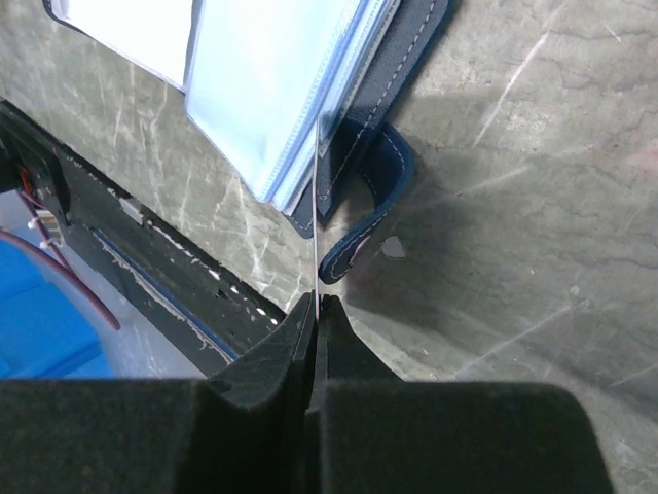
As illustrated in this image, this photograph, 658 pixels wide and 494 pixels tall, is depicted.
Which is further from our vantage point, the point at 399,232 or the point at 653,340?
the point at 399,232

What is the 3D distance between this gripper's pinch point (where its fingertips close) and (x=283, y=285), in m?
0.072

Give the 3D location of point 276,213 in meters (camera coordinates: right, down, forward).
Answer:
(-0.023, -0.015, 0.196)

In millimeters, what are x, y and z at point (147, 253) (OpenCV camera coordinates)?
(-131, 5, 325)

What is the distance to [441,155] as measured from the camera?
128 mm

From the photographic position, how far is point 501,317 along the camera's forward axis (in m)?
0.138

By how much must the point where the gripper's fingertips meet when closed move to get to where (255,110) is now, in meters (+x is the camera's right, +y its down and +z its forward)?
(-0.023, -0.065, 0.006)

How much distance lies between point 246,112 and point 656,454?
0.541 ft

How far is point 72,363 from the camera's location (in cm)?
54.5

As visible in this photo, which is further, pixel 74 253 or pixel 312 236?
pixel 74 253

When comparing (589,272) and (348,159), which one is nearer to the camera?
(589,272)

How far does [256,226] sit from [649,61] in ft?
0.527

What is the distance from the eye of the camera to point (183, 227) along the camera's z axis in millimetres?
267

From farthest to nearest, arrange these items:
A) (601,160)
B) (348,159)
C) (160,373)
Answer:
(160,373) → (348,159) → (601,160)

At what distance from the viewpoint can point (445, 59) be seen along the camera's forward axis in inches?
4.51

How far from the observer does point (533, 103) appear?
0.344 ft

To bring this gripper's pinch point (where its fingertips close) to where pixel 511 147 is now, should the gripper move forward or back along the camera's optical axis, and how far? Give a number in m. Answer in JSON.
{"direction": "back", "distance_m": 0.036}

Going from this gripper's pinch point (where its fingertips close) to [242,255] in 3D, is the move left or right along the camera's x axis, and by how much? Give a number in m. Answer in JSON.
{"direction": "left", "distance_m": 0.042}

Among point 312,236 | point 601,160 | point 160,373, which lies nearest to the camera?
point 601,160

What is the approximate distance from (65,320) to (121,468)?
2.090 feet

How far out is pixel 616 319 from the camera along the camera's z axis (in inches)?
4.46

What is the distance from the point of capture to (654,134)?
0.091 meters

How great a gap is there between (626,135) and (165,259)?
0.278 m

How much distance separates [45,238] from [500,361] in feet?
1.707

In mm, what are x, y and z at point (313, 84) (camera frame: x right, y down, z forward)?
(-5, -48, 133)

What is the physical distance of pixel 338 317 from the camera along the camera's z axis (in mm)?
116

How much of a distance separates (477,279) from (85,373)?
1.881 ft
